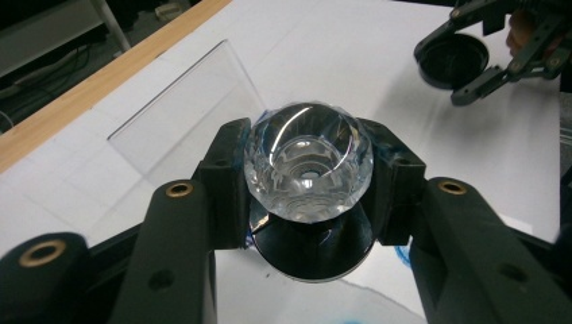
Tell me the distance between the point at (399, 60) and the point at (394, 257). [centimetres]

26.6 centimetres

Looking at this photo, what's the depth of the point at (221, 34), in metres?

0.458 metres

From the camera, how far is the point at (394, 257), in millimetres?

223 millimetres

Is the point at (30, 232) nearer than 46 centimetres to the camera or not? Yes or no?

Yes

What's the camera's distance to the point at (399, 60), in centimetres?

37.9 centimetres

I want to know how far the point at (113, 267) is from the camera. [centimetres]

6.8 centimetres

